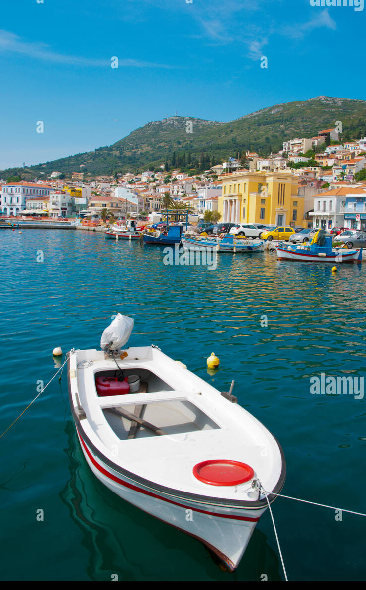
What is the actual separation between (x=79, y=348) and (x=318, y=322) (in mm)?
8547

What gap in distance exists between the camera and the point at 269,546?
491 cm

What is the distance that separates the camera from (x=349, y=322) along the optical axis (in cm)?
1540

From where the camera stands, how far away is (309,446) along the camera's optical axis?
698cm

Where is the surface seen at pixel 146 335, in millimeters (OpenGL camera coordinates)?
(-1128, -1264, -13294)

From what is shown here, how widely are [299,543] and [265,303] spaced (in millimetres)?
13903

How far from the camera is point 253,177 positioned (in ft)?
225

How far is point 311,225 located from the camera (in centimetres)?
7162

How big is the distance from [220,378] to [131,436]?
3801mm

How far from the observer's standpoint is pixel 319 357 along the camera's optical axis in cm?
1146

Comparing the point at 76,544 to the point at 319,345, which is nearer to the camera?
the point at 76,544

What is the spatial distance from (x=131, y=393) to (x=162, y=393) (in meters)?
1.25

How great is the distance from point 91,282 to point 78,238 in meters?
42.7

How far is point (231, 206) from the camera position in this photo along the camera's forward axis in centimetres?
7539

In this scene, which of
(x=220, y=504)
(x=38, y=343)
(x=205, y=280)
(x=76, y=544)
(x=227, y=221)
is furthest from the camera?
(x=227, y=221)

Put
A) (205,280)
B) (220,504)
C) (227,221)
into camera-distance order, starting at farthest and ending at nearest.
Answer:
(227,221) > (205,280) > (220,504)

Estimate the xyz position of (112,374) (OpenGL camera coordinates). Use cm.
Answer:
(-141, -159, -856)

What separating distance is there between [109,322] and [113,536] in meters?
9.72

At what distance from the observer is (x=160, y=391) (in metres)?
7.27

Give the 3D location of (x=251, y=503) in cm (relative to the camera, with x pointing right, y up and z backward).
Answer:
(66, -198, -409)

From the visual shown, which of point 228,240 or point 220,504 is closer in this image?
point 220,504

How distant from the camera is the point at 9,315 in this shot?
597 inches
